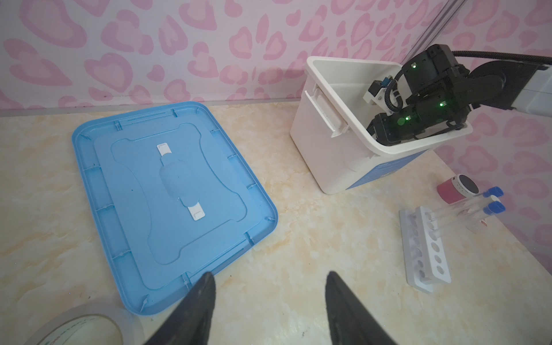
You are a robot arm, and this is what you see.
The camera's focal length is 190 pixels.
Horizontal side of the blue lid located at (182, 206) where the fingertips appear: right
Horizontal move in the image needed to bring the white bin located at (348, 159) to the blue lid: left.
